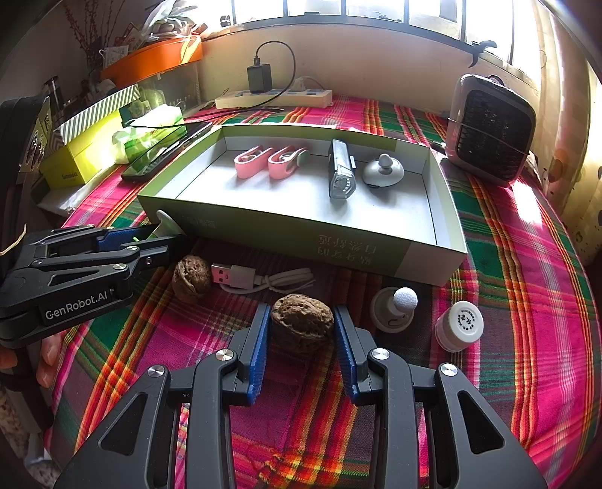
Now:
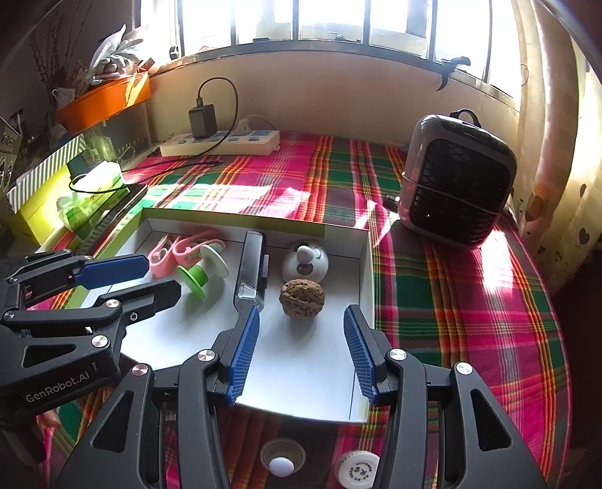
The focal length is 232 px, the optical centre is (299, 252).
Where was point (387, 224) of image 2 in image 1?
[437, 159]
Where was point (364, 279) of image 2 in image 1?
[431, 182]
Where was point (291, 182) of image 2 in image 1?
[352, 125]
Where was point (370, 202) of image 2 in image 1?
[420, 143]
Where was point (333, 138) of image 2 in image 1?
[379, 102]
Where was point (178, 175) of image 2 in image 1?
[240, 118]
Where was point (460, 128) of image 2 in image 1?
[491, 84]
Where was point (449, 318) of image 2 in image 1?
[497, 225]
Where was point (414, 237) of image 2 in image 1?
[460, 170]
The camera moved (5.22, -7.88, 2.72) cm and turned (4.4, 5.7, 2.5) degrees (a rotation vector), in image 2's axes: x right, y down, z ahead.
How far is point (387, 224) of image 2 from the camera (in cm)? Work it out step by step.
In image 1: (437, 159)
Lens distortion: too large to triangulate
Estimated depth ≈ 24.8 cm
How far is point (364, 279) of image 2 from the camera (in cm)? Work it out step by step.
In image 1: (431, 182)
Lens distortion: too large to triangulate
Estimated depth ≈ 17.3 cm
